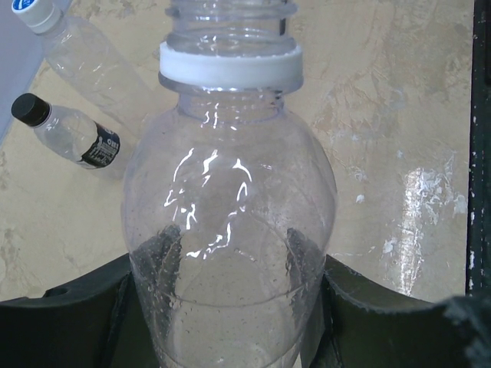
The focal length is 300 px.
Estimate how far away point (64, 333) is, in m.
0.054
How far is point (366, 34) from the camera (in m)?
0.406
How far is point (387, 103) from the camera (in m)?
0.367
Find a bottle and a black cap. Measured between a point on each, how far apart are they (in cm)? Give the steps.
Bottle: at (80, 54), depth ≈ 29.0 cm
Black cap: at (29, 109), depth ≈ 29.1 cm
Difference across the image ≈ 7.4 cm
Depth difference = 29.1 - 29.0 = 0.1 cm
Straight-line distance = sqrt(difference across the image^2 + depth difference^2) = sqrt(7.4^2 + 0.1^2) = 7.4 cm
